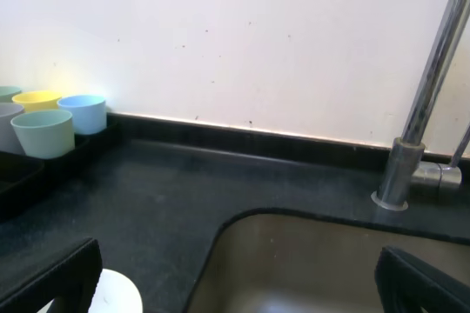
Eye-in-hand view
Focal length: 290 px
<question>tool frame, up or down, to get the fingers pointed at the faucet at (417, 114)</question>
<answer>Down</answer>
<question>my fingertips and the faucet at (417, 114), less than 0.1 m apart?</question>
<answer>No</answer>
